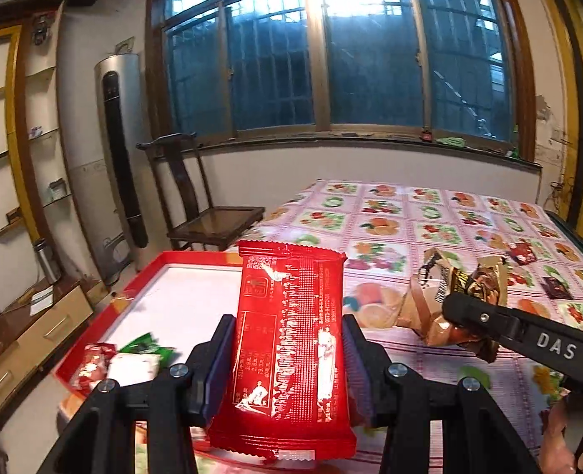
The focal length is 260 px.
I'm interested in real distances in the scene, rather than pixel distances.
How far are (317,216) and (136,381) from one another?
464mm

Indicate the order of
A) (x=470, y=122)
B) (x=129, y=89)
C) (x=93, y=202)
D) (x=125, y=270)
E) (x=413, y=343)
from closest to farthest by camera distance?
(x=413, y=343) < (x=470, y=122) < (x=129, y=89) < (x=93, y=202) < (x=125, y=270)

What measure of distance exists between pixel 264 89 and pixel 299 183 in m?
0.72

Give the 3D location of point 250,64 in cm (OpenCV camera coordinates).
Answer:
(-28.6, -122.1, 150.2)

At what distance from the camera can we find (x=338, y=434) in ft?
0.26

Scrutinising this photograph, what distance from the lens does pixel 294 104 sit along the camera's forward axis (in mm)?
1526

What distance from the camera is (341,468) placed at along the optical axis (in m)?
0.12

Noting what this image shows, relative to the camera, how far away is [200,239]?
1224 mm

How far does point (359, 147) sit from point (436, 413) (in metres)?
1.44

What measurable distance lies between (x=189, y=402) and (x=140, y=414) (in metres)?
0.02

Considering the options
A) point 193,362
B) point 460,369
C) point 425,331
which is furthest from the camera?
point 460,369

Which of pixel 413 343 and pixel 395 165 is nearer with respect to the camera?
pixel 413 343

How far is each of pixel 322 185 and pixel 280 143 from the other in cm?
84.1

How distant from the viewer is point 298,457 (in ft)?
0.24

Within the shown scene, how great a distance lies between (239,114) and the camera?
166.4 centimetres

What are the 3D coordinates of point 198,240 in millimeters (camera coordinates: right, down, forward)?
(-465, 12, 1232)

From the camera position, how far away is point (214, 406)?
6.9cm

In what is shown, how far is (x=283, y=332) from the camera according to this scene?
0.11m

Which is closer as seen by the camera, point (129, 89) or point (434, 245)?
point (434, 245)

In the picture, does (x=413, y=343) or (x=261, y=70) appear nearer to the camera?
(x=413, y=343)

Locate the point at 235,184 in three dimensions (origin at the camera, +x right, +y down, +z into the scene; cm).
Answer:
(-38.1, -36.3, 170.3)

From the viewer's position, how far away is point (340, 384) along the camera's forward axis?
0.308 feet

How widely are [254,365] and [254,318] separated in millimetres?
22
